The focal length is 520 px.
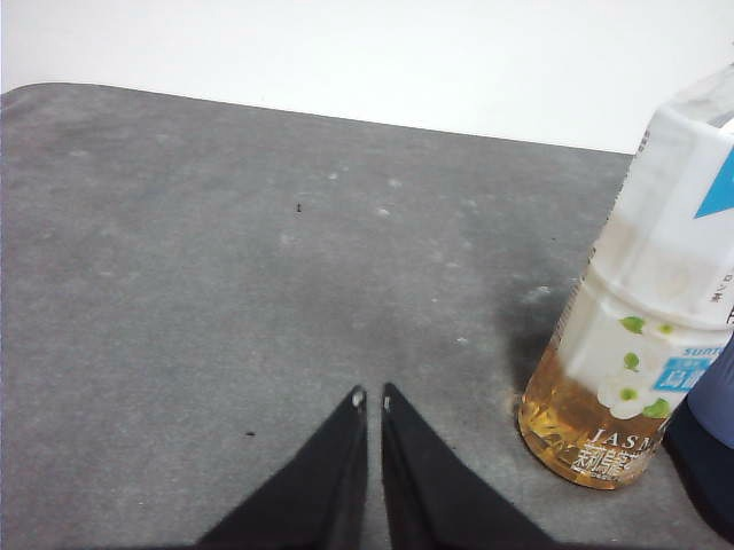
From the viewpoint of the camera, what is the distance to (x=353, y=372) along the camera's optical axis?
0.297 metres

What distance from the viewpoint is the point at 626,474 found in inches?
9.68

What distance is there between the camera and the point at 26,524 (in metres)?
0.203

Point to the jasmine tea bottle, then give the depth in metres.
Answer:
[637, 321], 0.206 metres

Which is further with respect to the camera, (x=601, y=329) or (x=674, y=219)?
(x=601, y=329)

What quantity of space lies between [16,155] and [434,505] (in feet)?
1.776

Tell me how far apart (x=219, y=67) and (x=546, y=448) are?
0.610m

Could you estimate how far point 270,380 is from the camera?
0.932ft

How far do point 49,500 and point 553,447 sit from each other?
0.728 feet

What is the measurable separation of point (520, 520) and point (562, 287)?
36.3 centimetres

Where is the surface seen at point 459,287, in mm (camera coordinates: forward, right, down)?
(388, 62, 8)

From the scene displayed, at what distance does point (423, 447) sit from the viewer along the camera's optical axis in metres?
0.091

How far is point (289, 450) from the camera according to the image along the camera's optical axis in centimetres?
24.8

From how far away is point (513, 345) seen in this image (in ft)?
1.112

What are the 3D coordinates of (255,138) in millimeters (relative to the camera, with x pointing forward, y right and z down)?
(593, -137, -157)

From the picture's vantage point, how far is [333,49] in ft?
2.167

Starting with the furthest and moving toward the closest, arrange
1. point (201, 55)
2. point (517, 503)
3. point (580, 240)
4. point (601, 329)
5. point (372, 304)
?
point (201, 55) → point (580, 240) → point (372, 304) → point (517, 503) → point (601, 329)

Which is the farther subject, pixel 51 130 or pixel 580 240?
pixel 51 130
